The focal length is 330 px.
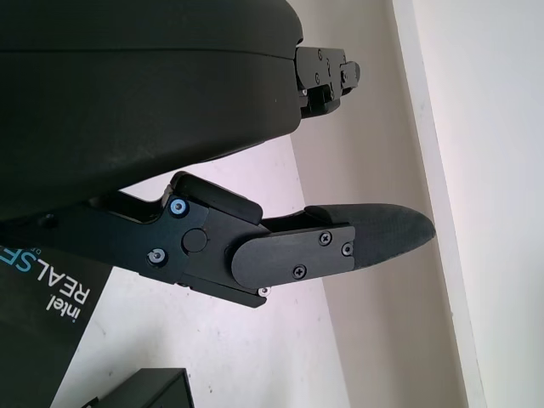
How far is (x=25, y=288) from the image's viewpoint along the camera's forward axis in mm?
105

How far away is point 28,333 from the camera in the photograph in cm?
10.4

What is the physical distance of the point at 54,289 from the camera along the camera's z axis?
0.114 m

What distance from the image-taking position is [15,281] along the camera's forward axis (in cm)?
10.3

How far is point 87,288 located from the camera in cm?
12.6

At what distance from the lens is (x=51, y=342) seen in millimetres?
110

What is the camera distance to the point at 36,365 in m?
0.104

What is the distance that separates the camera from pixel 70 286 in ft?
0.395

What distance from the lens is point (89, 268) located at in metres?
0.129
